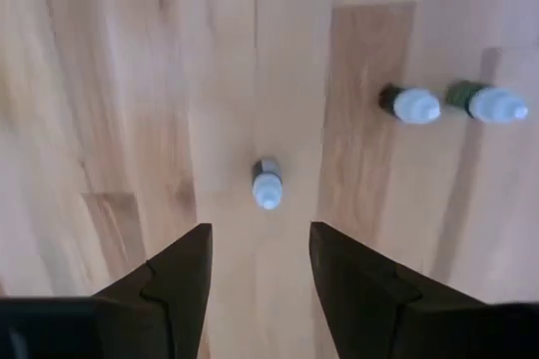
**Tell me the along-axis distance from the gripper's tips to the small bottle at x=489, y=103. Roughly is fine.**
8cm

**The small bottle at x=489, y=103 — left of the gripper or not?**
no

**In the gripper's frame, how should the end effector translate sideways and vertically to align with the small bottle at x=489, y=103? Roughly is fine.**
12cm to the right, 4cm up

